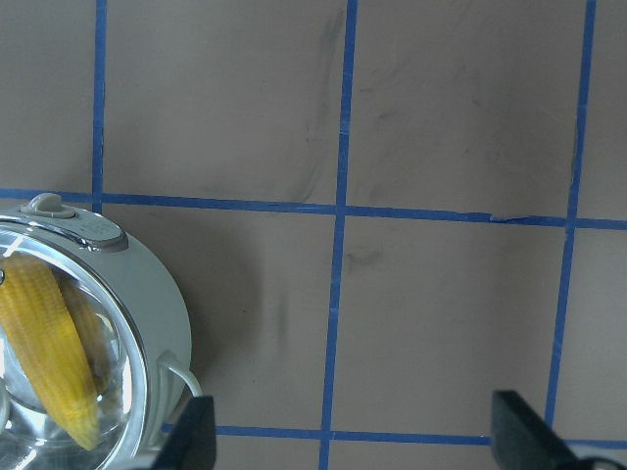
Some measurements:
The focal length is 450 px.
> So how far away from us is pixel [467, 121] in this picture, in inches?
17.8
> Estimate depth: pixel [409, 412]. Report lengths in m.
0.480
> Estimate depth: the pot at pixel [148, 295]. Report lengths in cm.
37.5
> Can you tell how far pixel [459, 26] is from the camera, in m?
0.443
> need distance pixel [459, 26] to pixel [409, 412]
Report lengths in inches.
15.6
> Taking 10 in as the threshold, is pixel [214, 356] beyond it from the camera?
Yes
